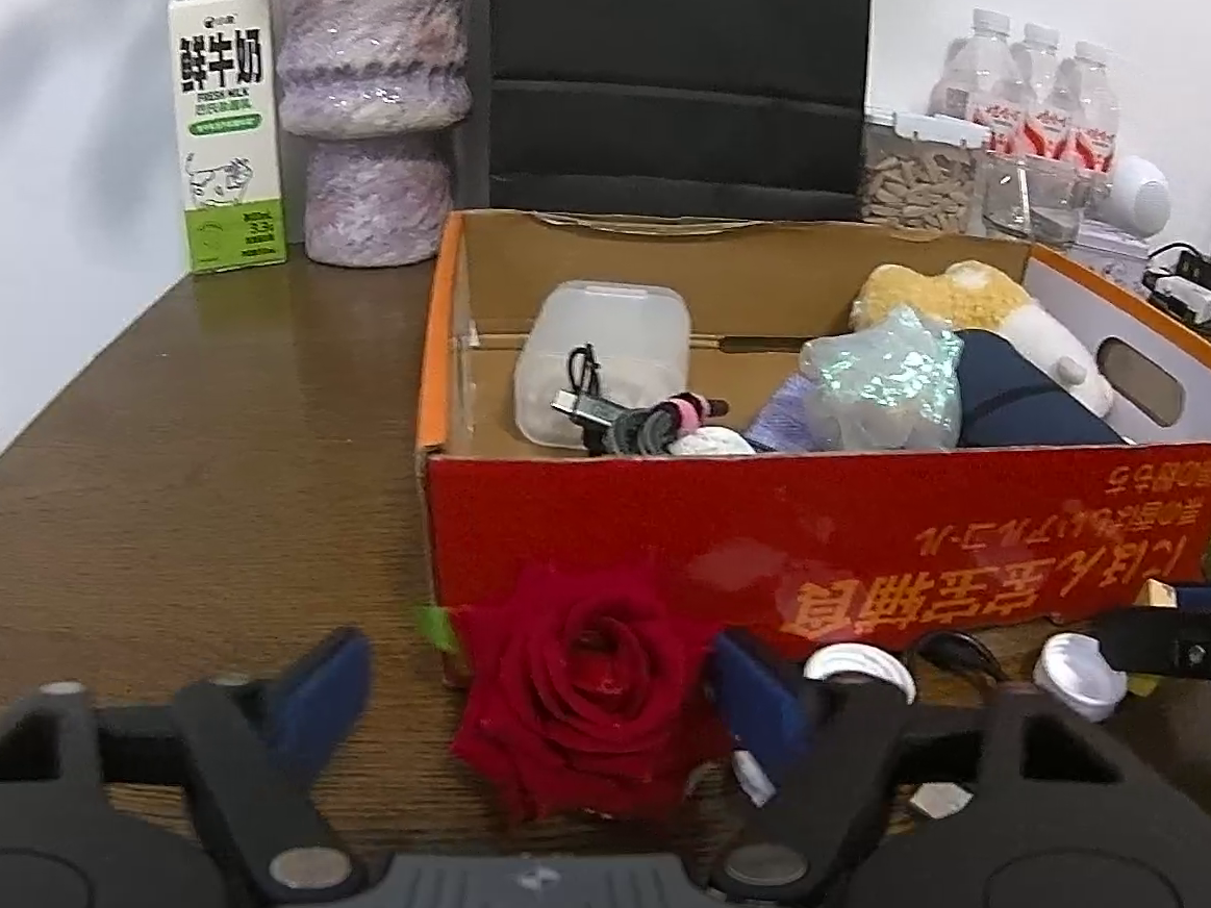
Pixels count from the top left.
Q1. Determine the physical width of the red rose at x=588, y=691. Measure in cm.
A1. Maybe 4.4 centimeters.

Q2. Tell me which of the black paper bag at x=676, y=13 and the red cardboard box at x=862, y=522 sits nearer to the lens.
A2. The red cardboard box.

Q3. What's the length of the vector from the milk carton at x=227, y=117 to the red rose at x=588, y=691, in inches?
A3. 19.5 inches

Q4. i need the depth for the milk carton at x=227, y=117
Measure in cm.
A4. Its depth is about 47.8 centimeters.

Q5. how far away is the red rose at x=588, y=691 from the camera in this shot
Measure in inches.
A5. 5.4 inches or so.

